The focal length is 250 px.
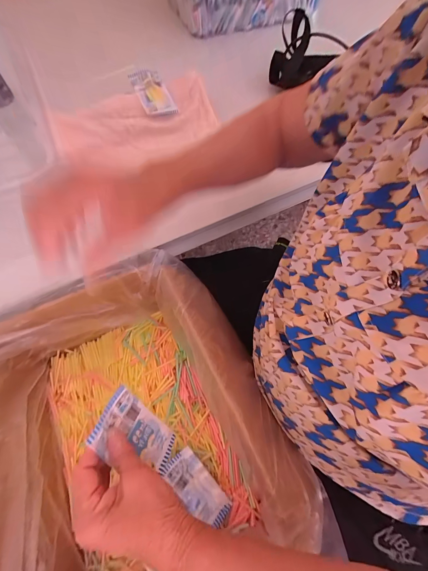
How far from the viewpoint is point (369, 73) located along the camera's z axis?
0.215 meters

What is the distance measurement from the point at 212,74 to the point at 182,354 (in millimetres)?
833

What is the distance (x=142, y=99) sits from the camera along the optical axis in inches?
18.95

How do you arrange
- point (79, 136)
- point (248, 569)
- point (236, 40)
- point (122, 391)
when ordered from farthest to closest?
1. point (236, 40)
2. point (79, 136)
3. point (122, 391)
4. point (248, 569)

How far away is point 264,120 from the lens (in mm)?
307

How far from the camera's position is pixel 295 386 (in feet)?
0.853

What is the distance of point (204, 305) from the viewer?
373mm

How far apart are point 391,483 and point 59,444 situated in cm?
44.8

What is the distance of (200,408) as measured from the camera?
434 millimetres

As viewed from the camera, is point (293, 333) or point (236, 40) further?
point (236, 40)

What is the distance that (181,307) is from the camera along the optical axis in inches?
13.36

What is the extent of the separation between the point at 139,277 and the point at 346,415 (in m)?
0.299

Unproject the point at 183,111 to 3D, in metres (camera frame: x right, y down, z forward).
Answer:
(-0.062, -0.356, 0.512)

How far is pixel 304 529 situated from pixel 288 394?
0.123 m

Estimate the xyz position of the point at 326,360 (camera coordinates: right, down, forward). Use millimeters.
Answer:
(114, 76, 254)

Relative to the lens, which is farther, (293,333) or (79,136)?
(79,136)

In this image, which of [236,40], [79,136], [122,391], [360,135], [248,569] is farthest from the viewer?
[236,40]

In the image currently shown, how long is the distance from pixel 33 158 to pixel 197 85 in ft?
1.275

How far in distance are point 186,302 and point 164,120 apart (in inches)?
15.06

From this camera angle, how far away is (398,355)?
0.184m

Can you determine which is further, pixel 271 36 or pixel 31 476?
pixel 271 36

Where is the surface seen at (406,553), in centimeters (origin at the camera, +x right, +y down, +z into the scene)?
(21.6, 30.1, 28.2)

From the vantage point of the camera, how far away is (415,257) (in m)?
0.174
